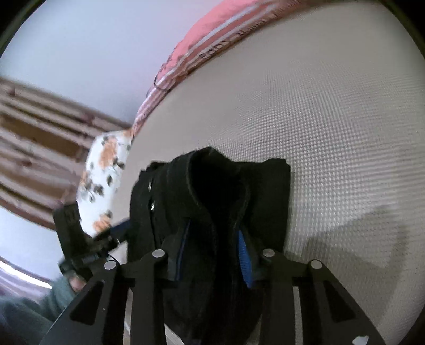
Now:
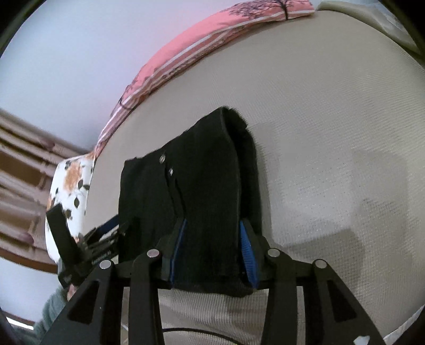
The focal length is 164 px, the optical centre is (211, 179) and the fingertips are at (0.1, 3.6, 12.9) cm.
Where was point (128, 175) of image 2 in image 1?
[136, 184]
